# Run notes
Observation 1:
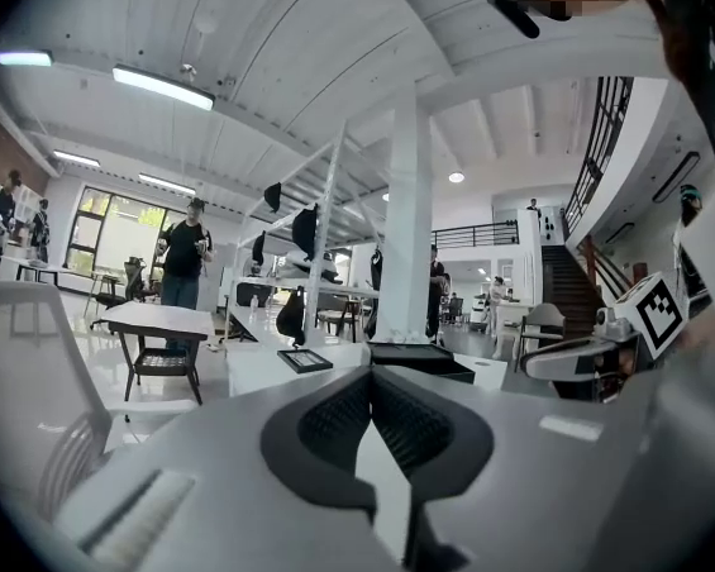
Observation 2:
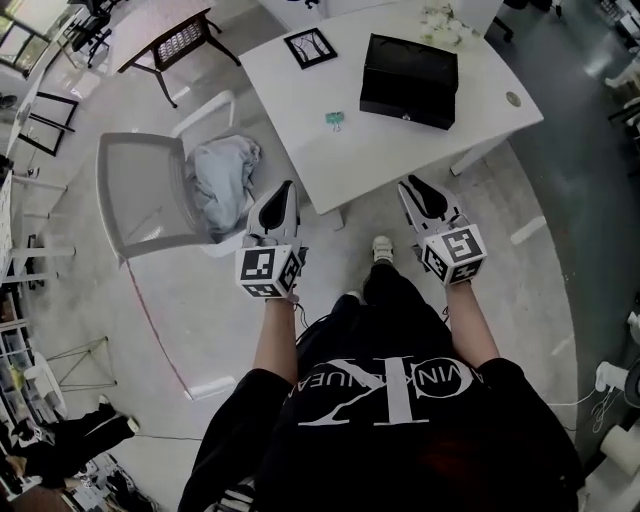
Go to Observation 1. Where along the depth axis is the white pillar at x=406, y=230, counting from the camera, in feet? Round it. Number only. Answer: 4
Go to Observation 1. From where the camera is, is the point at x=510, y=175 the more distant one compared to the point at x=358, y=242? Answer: yes
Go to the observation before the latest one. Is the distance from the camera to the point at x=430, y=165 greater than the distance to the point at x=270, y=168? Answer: no
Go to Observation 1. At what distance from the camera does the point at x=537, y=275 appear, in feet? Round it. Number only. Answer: 6
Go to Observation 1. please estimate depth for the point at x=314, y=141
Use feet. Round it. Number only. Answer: 7
